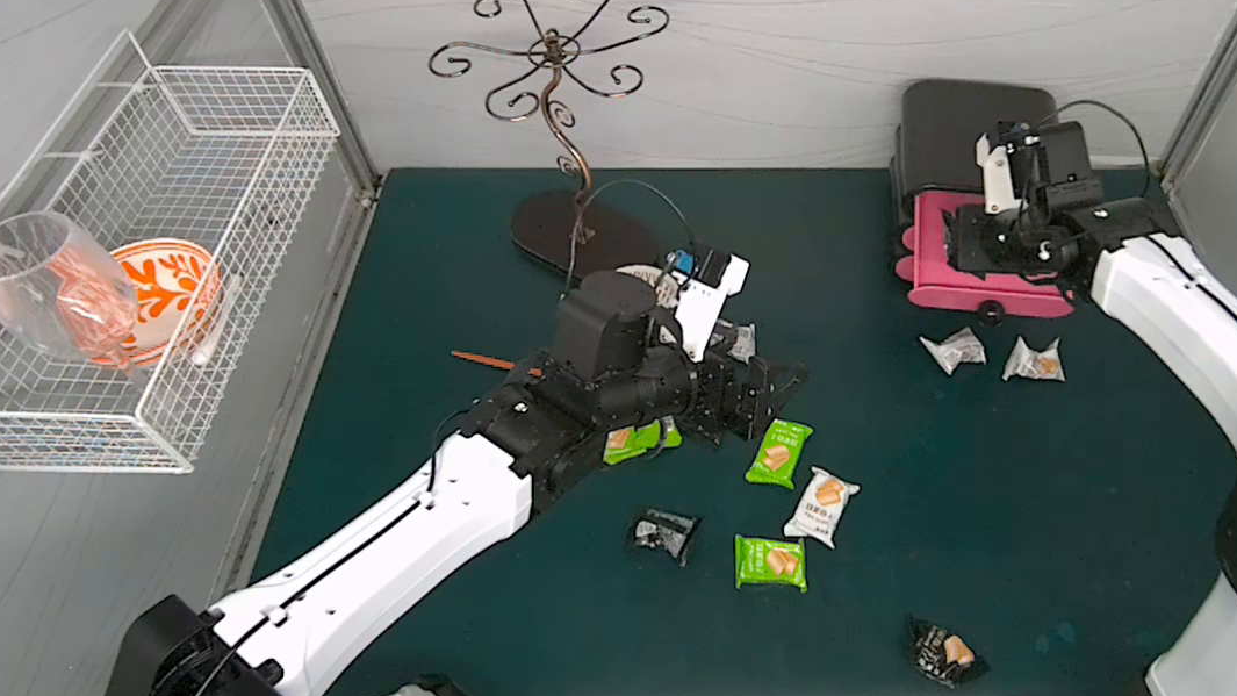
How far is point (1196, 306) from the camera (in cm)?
56.7
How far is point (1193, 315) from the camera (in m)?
0.563
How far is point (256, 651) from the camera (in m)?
0.424
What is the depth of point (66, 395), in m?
0.648
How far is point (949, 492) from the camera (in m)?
0.945
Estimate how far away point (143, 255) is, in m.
0.676
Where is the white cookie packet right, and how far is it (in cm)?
(1044, 363), 100.7 cm
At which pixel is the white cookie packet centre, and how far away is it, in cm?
(818, 512), 89.9 cm
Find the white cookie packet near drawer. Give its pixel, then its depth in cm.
(964, 345), 102.0 cm
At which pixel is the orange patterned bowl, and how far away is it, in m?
(175, 286), 0.688 m
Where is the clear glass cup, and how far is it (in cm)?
(28, 268), 49.3 cm
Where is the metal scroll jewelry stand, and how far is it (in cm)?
(580, 228), 114.5 cm
